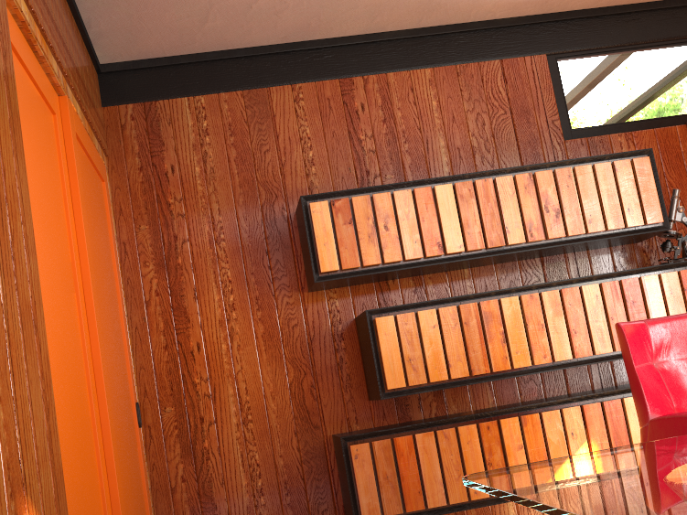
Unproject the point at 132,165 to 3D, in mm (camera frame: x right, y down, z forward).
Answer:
(-992, -433, 3794)

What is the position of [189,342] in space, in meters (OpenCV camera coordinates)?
(-0.70, 0.39, 3.68)

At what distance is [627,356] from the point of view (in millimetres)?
2682

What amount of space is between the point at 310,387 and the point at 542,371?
104cm

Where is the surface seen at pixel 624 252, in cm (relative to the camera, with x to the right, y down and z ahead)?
(138, -3, 403)

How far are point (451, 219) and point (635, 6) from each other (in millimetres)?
1639

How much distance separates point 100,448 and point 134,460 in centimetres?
68

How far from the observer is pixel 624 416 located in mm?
3582

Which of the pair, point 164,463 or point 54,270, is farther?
point 164,463

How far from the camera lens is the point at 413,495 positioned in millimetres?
3373

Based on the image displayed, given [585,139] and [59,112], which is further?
[585,139]

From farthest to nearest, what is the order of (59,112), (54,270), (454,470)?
(454,470), (59,112), (54,270)

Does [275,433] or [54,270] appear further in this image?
[275,433]

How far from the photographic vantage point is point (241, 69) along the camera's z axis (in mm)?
3945

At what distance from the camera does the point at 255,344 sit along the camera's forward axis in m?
3.72

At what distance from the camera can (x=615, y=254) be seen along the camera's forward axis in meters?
4.02

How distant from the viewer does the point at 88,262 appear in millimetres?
2781

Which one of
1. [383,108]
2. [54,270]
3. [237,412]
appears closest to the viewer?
[54,270]

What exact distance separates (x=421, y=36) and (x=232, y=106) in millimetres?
1004

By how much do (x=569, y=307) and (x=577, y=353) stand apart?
0.67 ft

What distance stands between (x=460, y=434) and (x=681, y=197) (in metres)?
1.73

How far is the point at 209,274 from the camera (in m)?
3.75

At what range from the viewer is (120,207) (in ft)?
12.3
